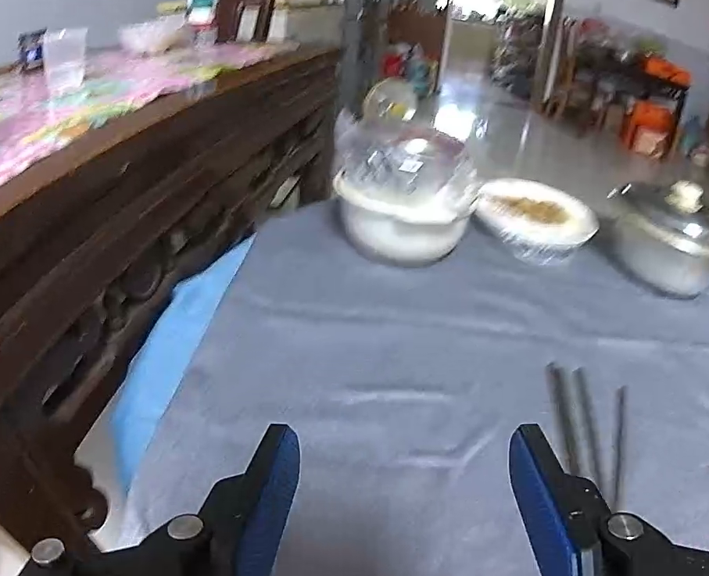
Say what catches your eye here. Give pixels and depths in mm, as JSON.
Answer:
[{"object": "grey tablecloth", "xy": [402, 339], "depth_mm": 472}]

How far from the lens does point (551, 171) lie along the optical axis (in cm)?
279.8

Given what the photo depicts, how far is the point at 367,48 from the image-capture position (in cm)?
305.3

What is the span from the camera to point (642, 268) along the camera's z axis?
582 millimetres

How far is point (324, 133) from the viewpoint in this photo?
0.981 m

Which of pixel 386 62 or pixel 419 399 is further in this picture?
pixel 386 62

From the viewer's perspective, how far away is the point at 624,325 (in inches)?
20.26

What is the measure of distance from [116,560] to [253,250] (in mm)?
533

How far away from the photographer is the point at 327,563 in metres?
0.280

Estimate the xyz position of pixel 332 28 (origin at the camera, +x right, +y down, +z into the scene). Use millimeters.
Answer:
(-139, -1338, 2221)

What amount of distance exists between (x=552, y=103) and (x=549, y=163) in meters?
1.654

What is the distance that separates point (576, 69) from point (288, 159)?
13.372 feet

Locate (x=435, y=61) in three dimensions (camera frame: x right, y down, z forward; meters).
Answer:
(0.731, -2.197, 4.223)

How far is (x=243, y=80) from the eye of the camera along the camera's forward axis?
54.1cm

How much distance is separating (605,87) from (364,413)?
14.606 feet

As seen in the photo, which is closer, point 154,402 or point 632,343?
point 154,402

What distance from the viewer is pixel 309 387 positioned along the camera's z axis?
0.413 meters

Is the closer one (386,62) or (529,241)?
(529,241)
